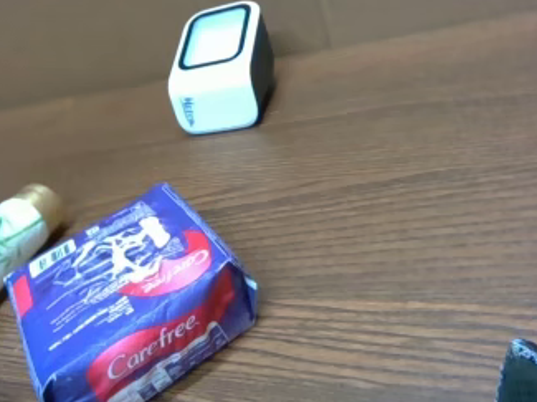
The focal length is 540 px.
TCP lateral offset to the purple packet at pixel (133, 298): left 5.8cm
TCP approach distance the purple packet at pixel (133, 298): 16.7cm
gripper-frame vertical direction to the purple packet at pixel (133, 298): down
